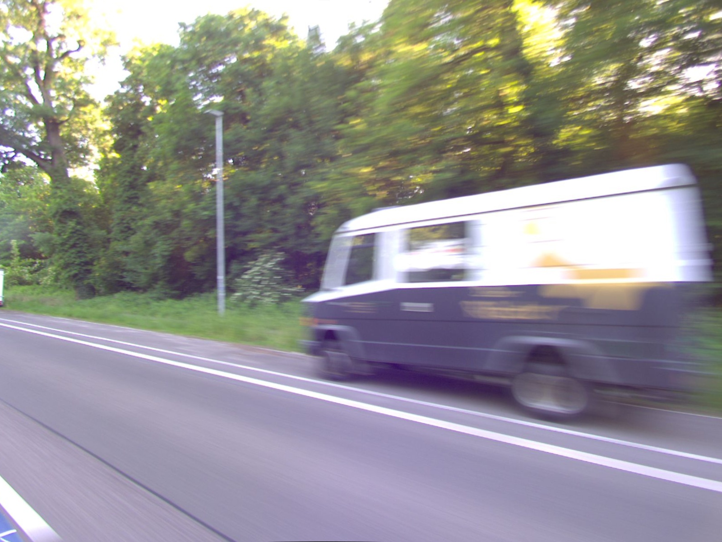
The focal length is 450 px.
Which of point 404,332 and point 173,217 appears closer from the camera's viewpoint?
point 404,332

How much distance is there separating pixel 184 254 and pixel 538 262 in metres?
21.1

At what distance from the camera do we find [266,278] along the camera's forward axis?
63.0 ft

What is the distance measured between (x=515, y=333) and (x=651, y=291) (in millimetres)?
1392

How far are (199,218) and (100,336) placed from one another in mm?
8756

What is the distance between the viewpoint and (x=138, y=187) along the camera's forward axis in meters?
30.7

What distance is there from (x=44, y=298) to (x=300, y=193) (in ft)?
84.3

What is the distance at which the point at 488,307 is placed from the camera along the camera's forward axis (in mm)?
5616

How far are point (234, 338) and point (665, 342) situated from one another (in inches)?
392

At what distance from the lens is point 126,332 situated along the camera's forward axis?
14.3 meters

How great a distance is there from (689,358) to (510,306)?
1.69m

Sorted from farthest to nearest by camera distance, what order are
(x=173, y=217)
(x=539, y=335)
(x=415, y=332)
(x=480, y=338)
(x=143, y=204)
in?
(x=143, y=204) → (x=173, y=217) → (x=415, y=332) → (x=480, y=338) → (x=539, y=335)

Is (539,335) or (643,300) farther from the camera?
(539,335)

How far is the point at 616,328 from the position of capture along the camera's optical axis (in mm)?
4818

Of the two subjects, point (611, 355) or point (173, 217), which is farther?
point (173, 217)

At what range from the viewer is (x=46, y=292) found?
36689mm

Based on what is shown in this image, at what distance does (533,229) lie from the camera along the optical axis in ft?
17.8

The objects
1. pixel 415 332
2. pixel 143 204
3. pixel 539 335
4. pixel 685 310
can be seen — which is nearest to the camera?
pixel 685 310

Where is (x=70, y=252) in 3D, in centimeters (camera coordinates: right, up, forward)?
(-1971, 121, 2918)

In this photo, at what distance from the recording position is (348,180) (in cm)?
1386

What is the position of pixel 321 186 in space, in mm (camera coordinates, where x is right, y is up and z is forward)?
(-1336, 2734, 14936)

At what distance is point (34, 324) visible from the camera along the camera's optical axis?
16.5 m

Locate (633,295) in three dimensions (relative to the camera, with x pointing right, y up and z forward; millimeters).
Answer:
(2731, -241, 4752)
